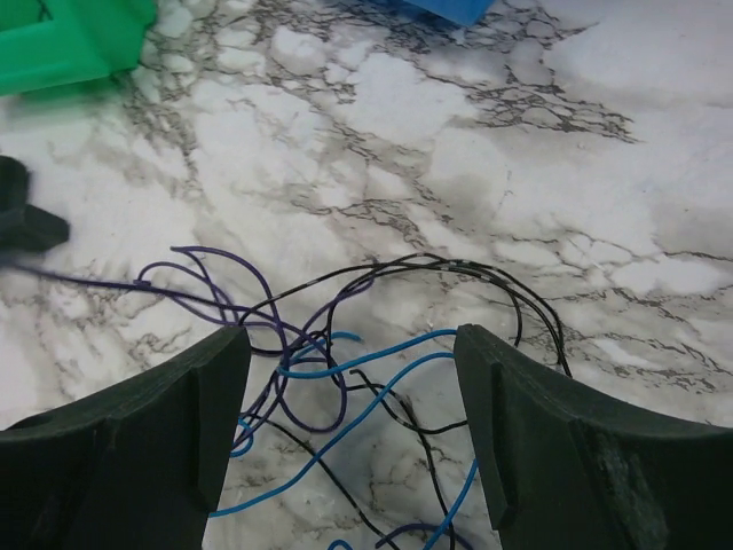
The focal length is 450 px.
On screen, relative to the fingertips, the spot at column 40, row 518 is lower.
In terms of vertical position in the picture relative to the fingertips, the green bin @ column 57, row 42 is further up.
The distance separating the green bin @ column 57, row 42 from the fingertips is 0.219 m.
